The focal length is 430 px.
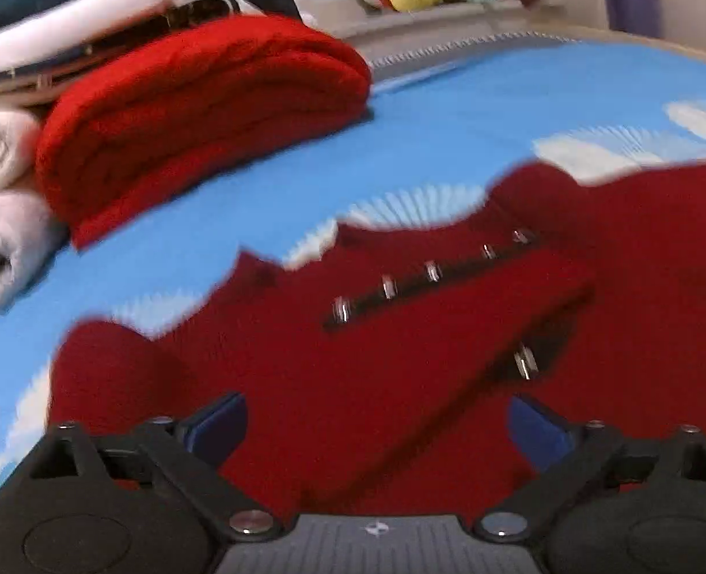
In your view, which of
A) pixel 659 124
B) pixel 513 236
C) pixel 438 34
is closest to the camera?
pixel 513 236

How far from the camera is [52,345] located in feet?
1.366

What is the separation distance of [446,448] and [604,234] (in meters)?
0.201

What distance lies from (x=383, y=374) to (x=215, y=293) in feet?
0.572

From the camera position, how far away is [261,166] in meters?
0.680

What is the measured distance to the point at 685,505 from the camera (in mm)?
50

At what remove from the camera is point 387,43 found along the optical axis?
1117 mm

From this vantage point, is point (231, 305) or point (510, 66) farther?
point (510, 66)

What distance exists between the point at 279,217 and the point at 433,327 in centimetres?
29.1

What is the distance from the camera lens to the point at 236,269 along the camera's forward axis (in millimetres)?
354

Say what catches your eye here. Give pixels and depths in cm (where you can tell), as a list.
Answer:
- folded sleeve (422, 306)
- folded bright red knit (203, 99): 59.7 cm

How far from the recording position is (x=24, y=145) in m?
0.552

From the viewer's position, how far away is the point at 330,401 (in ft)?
0.784

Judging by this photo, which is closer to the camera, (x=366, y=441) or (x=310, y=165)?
(x=366, y=441)

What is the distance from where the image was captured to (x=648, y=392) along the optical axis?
189 mm

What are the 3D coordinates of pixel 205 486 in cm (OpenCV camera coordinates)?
(-2.8, 3.7, 7.1)

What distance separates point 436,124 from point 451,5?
2.798ft

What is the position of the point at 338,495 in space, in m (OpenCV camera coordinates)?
(-0.008, 0.100, 0.192)
